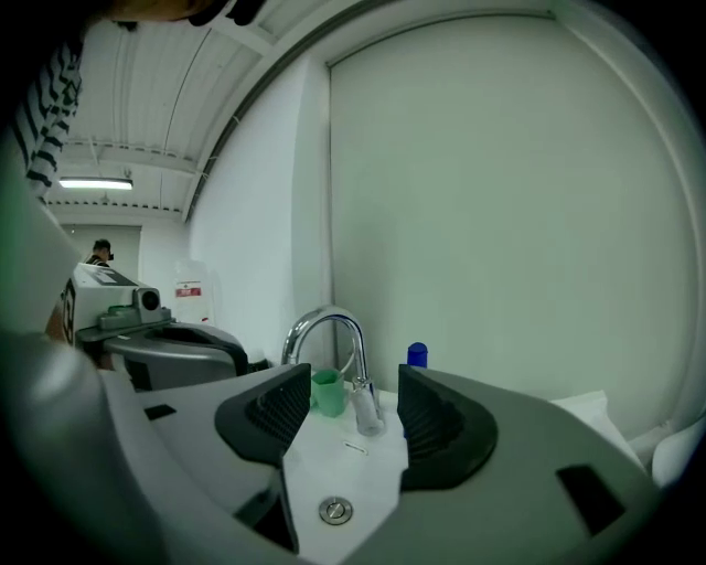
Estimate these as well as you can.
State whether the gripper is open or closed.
The gripper is open.

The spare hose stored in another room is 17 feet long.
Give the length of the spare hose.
17 feet

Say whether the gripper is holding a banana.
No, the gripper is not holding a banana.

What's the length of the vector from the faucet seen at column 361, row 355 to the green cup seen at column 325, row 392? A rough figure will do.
About 12 cm.

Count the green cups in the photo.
One

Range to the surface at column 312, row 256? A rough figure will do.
About 54 cm.

